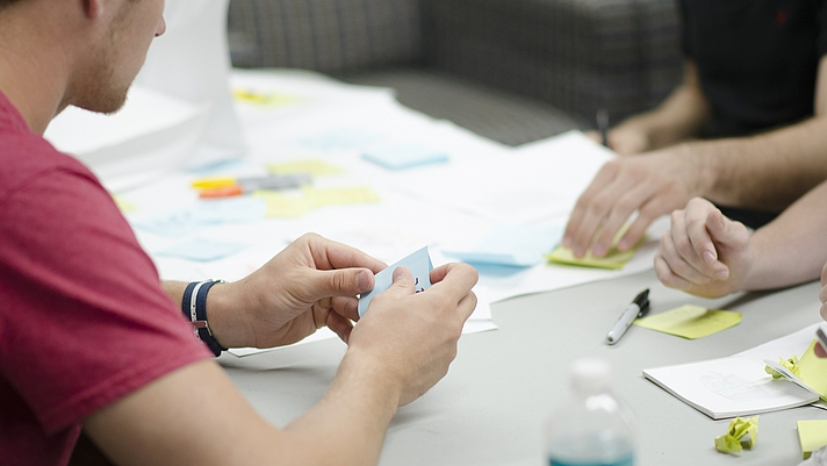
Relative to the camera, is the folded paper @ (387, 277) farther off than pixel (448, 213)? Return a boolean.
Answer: False
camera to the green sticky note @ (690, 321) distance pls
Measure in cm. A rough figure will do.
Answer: 102 centimeters
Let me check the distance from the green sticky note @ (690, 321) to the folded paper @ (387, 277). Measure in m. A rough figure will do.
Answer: 0.25 meters
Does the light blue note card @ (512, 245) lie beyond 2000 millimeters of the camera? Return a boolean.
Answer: False
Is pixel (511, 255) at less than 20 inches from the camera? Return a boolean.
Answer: False
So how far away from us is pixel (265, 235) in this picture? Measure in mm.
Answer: 1198 millimeters
